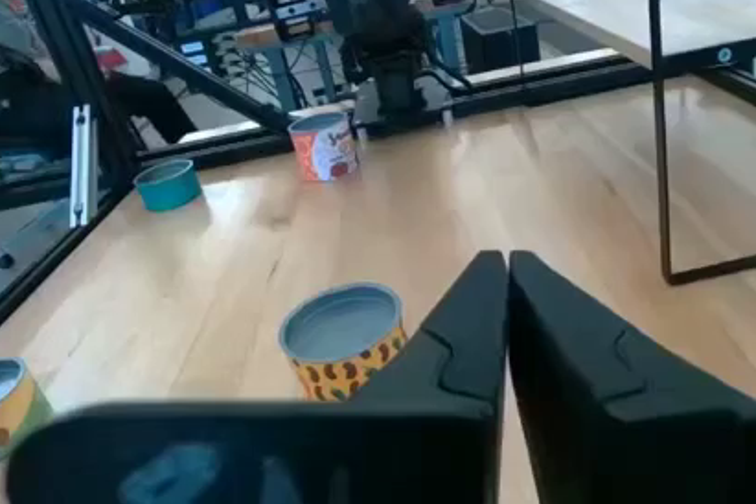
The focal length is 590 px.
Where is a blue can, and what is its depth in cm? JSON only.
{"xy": [166, 181], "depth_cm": 63.8}
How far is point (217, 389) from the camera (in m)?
0.36
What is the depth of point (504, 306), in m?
0.08
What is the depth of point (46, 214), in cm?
71.2
